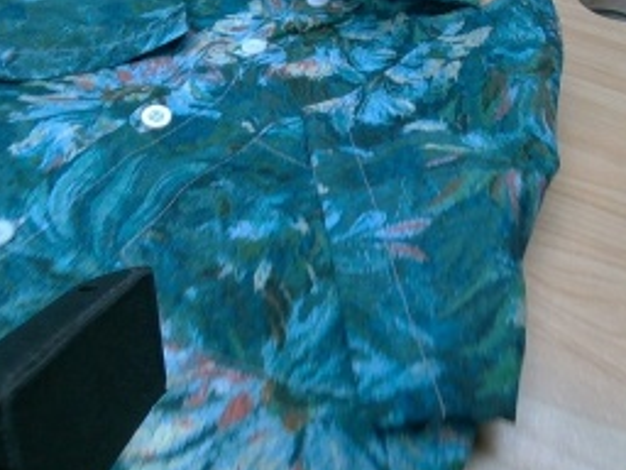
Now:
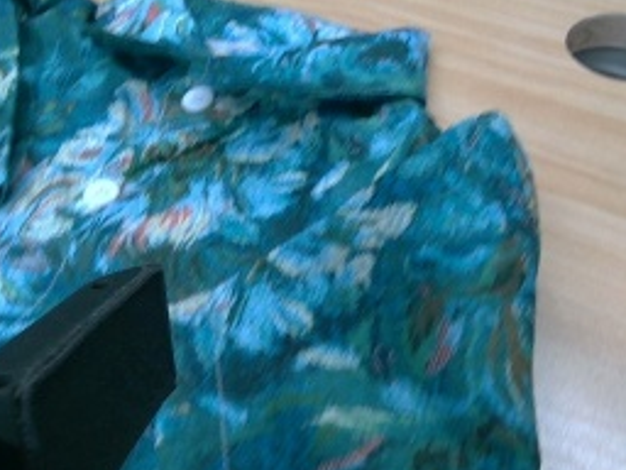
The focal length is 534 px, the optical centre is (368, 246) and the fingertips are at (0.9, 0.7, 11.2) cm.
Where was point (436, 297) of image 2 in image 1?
[502, 75]
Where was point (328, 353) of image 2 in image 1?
[425, 124]
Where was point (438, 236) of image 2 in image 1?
[506, 40]
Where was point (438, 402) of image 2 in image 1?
[500, 135]
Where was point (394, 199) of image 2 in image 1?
[477, 25]
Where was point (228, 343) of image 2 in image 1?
[356, 122]
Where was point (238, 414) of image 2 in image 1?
[367, 153]
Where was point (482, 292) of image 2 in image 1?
[530, 72]
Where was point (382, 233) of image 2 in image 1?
[468, 46]
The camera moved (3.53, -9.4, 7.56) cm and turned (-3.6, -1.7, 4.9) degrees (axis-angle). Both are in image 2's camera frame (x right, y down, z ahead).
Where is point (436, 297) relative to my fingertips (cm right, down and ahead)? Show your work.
Same point in image 1: (502, 75)
Lens distortion: small
Without the rotation = (502, 75) rotated by (3.6, 1.7, -4.9) degrees = (505, 24)
Parallax in y = 24 - 297 = -273 px
Pixels from centre = 24 - 246 = -222 px
Depth = (focal length × move down - pixels from centre × move ahead) / parallax = (534 × (-9.4) - (-222) × 7.56) / (-273) = (-5019.6 - (-1678.32)) / (-273) = -3341.28 / (-273) = 12.2 cm
Right of the camera = (x - centre x) × depth / focal length = (436 - 368) × 12.2 / 534 = 1.6 cm
Down from the camera = (y - centre y) × depth / focal length = (297 - 246) × 12.2 / 534 = 1.2 cm
Offset = (right, down, depth) - fingertips = (1.6, 1.2, 12.2) - (0.9, 0.7, 11.2) = (0.7, 0.5, 1.0) cm
Is that point where the fingertips would close? maybe
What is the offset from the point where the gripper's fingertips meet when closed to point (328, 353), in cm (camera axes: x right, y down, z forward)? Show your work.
Same point in image 1: (425, 124)
Lens distortion: small
Without the rotation = (425, 124) rotated by (3.6, 1.7, -4.9) degrees = (430, 82)
Parallax in y = 82 - 353 = -271 px
Pixels from centre = 82 - 246 = -164 px
Depth = (focal length × move down - pixels from centre × move ahead) / parallax = (534 × (-9.4) - (-164) × 7.56) / (-271) = (-5019.6 - (-1239.84)) / (-271) = -3779.76 / (-271) = 13.9 cm
Right of the camera = (x - centre x) × depth / focal length = (328 - 368) × 13.9 / 534 = -1.0 cm
Down from the camera = (y - centre y) × depth / focal length = (353 - 246) × 13.9 / 534 = 2.8 cm
Offset = (right, down, depth) - fingertips = (-1.0, 2.8, 13.9) - (0.9, 0.7, 11.2) = (-1.9, 2.1, 2.7) cm
Is that point where the fingertips would close? no
